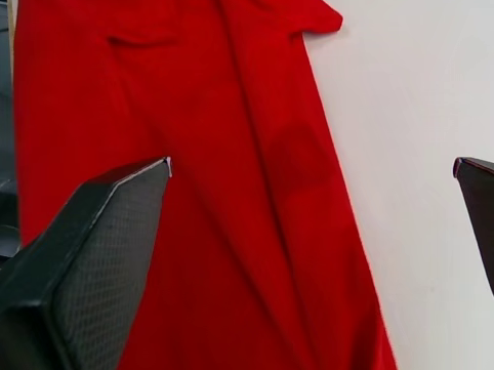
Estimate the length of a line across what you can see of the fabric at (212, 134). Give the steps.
True size ≈ 15.9 cm
Opposite edges: (18, 146), (327, 128)
Apparent size = √((327 − 18)² + (146 − 128)²) = 310 px
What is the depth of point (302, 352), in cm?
17.0
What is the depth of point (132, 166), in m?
0.092
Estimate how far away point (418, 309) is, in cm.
18.8
